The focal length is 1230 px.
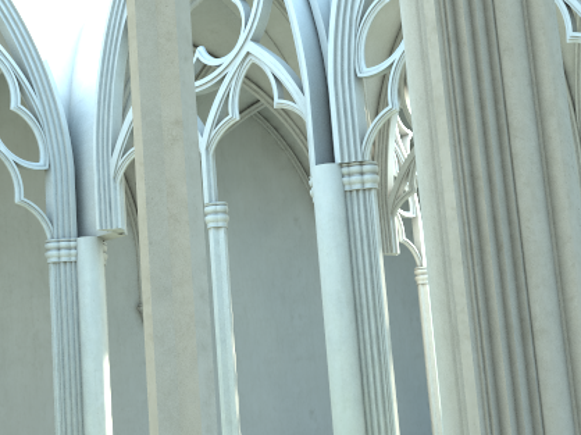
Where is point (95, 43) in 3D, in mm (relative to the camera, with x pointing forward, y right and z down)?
(14896, -2291, -2061)

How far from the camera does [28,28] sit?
1372 cm

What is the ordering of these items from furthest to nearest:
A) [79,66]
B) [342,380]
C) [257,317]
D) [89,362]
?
[257,317] > [79,66] > [89,362] > [342,380]

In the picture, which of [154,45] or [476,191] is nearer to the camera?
[154,45]

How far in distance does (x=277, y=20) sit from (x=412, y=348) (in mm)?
10104

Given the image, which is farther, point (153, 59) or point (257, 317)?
point (257, 317)

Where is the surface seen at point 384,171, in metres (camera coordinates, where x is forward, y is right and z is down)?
(16.89, 1.29, -0.63)

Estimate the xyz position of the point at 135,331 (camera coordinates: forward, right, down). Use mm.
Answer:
(19653, -2378, 1763)

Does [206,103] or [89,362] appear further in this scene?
[206,103]

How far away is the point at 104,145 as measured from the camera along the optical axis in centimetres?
1343

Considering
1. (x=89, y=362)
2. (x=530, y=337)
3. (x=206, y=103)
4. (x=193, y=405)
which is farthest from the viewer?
(x=206, y=103)

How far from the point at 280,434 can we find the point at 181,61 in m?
18.6

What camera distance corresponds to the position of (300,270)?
2270 cm

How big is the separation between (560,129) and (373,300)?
6524 mm

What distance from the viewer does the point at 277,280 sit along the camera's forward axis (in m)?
22.2

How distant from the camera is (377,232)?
10956 millimetres

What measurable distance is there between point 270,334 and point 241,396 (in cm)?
133

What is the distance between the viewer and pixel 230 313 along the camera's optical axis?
12162 millimetres

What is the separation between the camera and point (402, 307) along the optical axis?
24691 millimetres

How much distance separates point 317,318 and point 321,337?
340 millimetres

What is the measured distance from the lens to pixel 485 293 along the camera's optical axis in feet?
14.2

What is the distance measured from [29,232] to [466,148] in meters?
14.8

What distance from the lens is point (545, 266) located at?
4.34 metres
